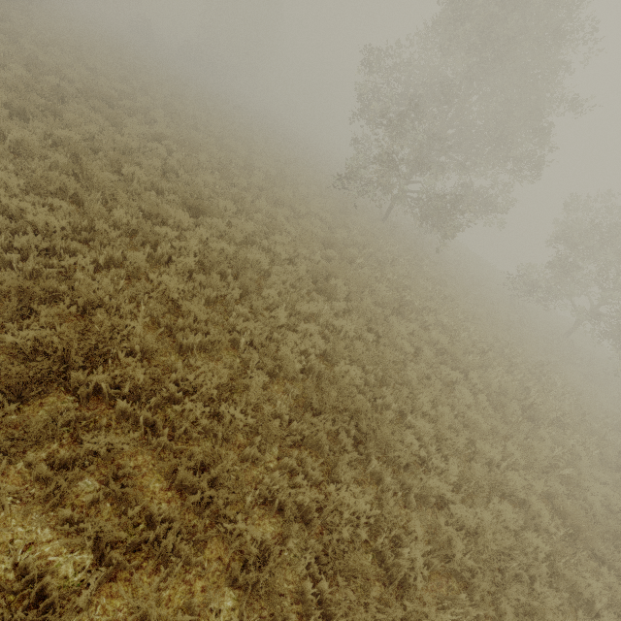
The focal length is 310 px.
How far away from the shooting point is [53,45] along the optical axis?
15484mm

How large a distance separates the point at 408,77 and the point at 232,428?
79.1 feet

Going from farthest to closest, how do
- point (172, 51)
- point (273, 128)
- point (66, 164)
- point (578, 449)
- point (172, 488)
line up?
point (172, 51) > point (273, 128) > point (578, 449) > point (66, 164) > point (172, 488)

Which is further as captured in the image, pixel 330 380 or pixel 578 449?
pixel 578 449

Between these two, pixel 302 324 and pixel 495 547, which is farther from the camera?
pixel 302 324

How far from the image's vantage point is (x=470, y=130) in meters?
17.9

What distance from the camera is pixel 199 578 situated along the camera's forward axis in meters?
3.21

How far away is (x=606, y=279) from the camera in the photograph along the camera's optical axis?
16.8 m

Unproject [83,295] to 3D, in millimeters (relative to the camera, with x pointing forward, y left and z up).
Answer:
(4820, 3517, 233)

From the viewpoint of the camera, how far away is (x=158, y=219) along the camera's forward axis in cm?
772

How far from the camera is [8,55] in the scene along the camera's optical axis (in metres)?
11.7

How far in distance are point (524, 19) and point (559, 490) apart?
63.7 feet

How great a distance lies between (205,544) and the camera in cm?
345

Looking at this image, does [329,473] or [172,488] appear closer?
[172,488]

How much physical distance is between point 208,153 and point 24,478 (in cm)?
1466

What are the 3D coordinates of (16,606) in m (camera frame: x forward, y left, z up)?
(2.54, 2.40, -2.43)

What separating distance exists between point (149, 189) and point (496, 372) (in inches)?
466

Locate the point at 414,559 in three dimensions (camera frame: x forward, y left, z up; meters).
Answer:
(4.20, -1.41, -3.37)

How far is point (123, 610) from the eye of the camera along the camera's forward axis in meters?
2.80

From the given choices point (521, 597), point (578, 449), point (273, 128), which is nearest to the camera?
point (521, 597)
